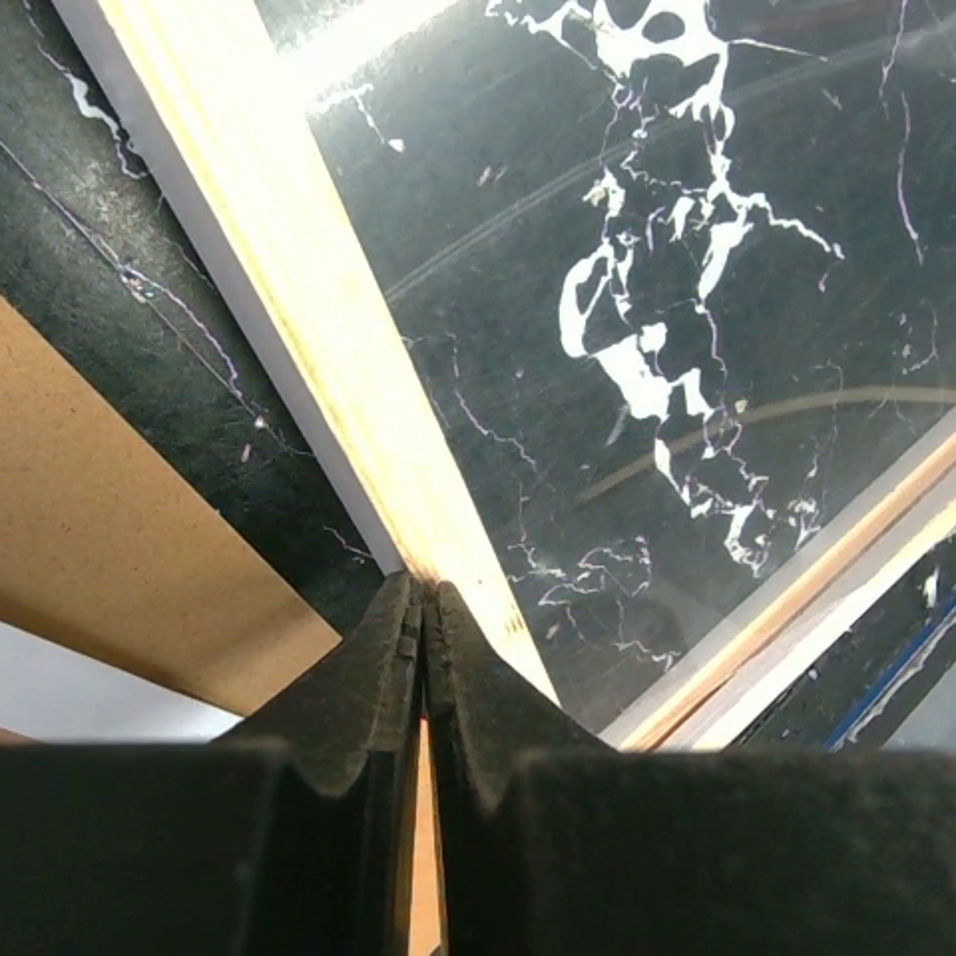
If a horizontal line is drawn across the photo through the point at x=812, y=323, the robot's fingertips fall below it.
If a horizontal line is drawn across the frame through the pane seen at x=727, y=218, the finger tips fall below it.
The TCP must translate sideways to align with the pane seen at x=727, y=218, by 6.3 cm to the right.
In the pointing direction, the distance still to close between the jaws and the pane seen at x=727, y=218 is 7.5 cm.
